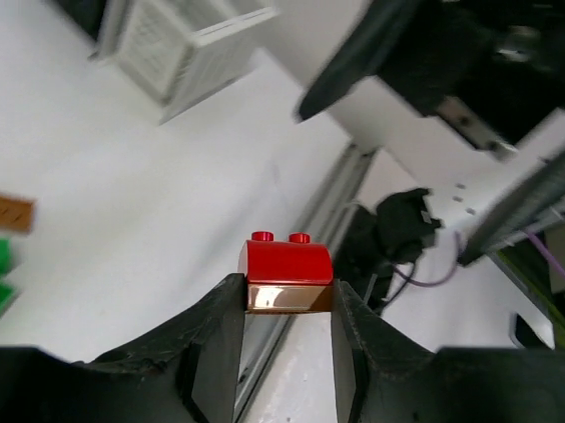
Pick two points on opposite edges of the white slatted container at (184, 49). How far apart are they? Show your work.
True size ≈ 18.0 cm
Opposite edges: (117, 60), (247, 60)
Apparent size = 247 - 117 = 130 px
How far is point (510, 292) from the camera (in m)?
0.883
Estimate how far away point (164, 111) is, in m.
0.494
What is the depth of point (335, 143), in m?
0.723
